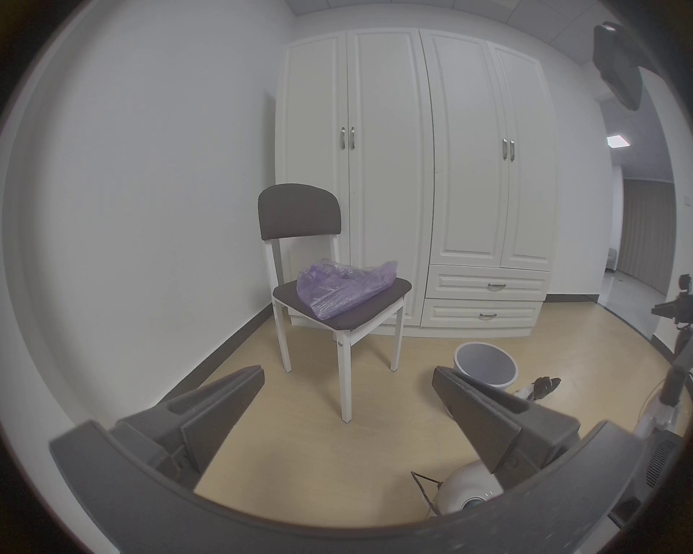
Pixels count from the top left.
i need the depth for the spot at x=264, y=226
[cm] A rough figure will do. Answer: 59 cm
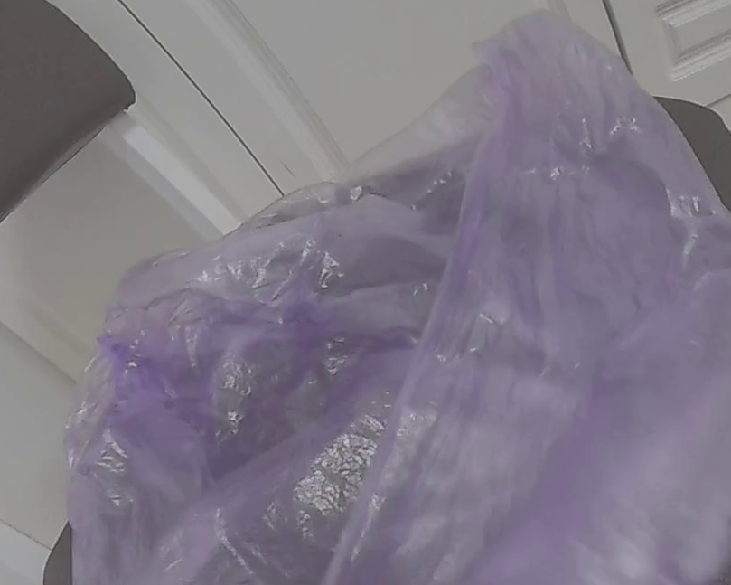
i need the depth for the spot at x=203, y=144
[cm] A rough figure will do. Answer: 46 cm
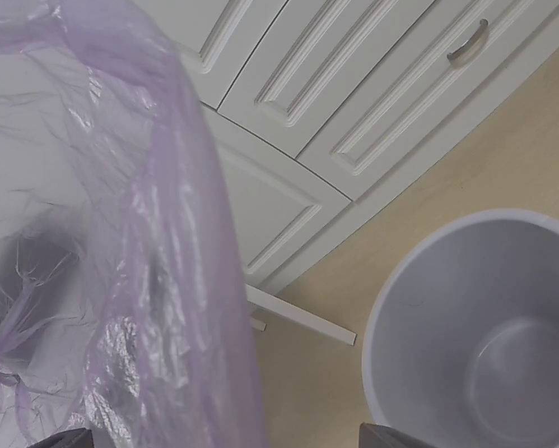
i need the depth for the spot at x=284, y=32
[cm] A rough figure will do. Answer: 46 cm
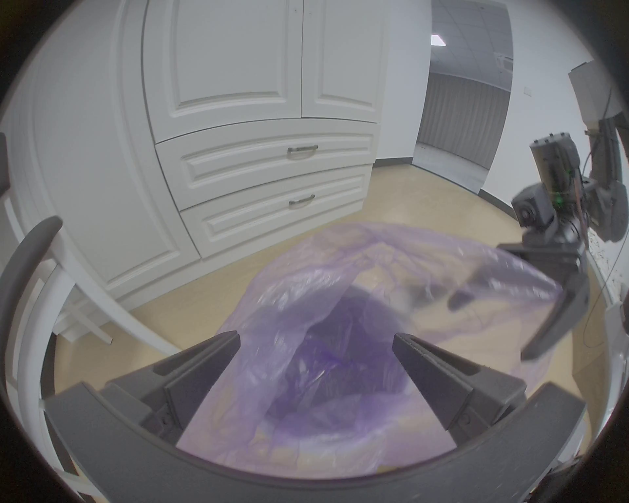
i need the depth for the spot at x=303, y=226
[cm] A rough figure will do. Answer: 71 cm
